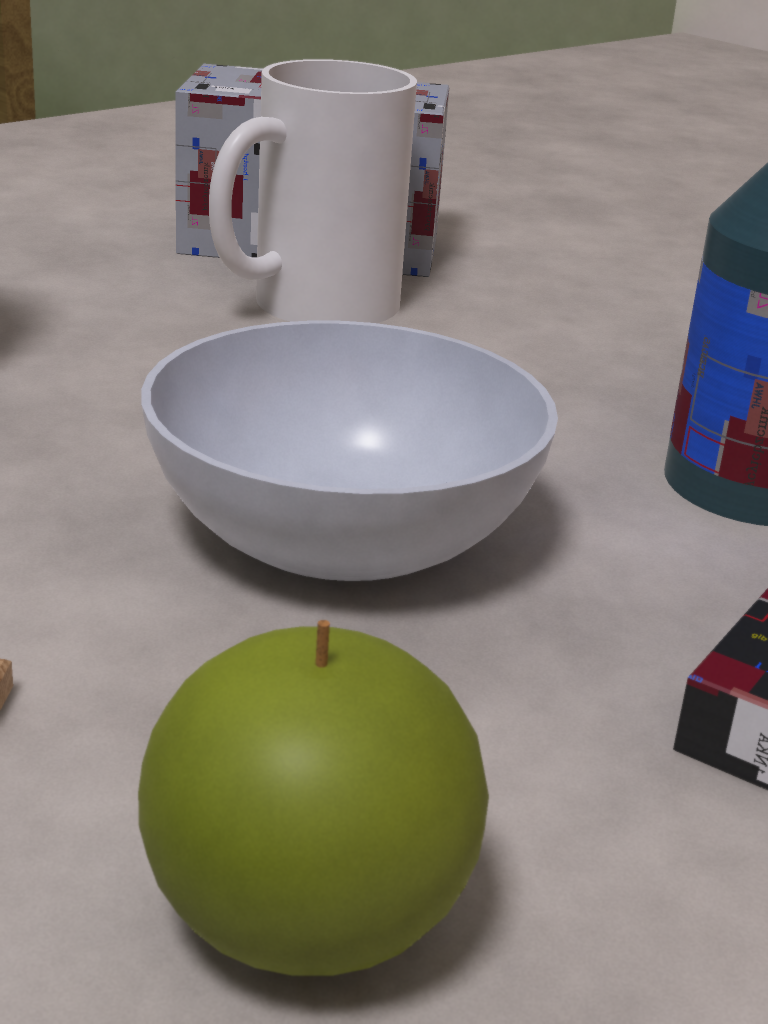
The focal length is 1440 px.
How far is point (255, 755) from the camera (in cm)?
28.3
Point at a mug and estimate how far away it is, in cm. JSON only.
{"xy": [323, 190], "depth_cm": 62.8}
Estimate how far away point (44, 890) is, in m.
0.334
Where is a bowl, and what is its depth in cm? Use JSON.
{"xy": [347, 437], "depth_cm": 52.5}
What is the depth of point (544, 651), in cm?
43.6
